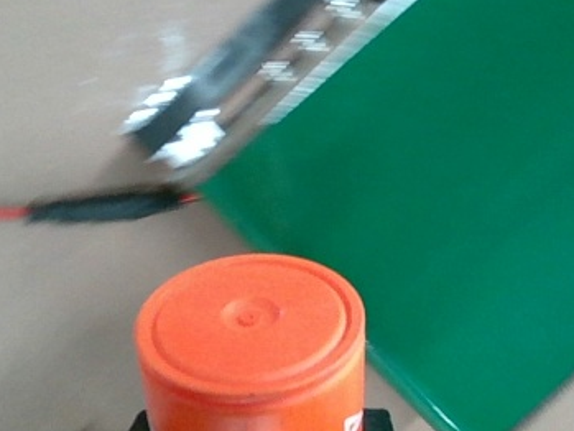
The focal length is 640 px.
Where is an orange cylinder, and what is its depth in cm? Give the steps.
Position in the image: (250, 339)
Edges: (150, 421), (361, 421)
Span in pixels = 361 - 150 = 211 px
Real span ≈ 4.1 cm
Depth = focal length * real span / span in pixels = 640 * 4.1 / 211 = 12.4 cm
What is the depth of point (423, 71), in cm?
20.0
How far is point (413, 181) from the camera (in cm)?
20.9
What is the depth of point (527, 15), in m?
0.202
